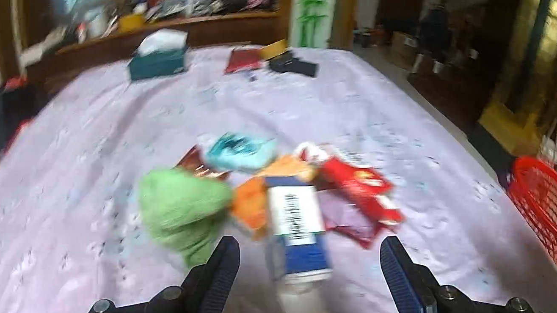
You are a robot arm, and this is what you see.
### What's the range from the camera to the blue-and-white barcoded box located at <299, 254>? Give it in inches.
7.0

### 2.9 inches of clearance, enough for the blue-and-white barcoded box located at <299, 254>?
Yes.

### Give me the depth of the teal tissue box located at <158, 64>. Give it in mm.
475

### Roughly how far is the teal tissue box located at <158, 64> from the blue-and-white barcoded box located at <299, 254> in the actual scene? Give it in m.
0.539

